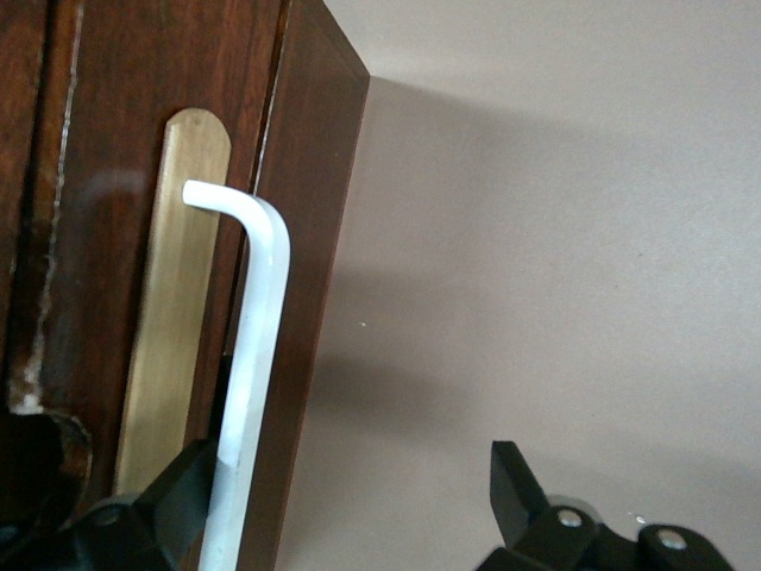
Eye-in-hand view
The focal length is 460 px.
jaws-to-white handle translation ... left: 0.025 m, up: 0.085 m and back: 0.028 m
